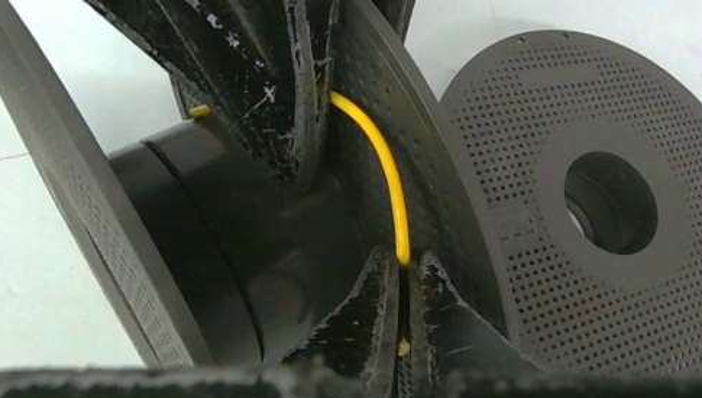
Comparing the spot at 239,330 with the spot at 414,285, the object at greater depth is the spot at 239,330.
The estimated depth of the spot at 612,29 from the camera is 44 cm.
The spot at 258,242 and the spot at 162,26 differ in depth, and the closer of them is the spot at 162,26.
